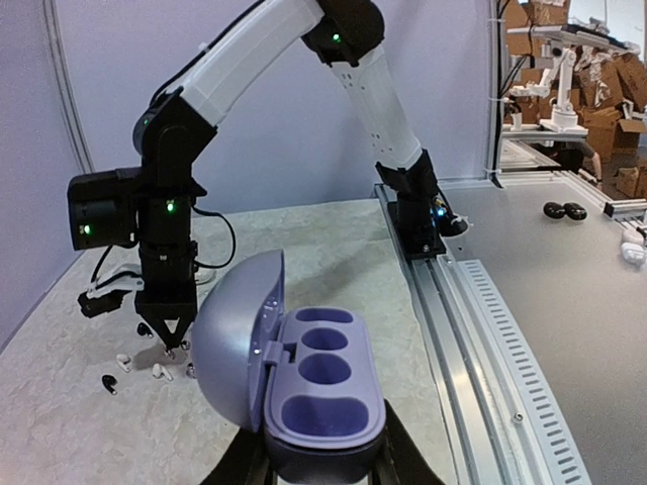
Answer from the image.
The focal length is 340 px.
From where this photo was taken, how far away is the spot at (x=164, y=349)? 421mm
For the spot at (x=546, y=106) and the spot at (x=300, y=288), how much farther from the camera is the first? 605mm
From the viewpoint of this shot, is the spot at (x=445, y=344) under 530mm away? yes
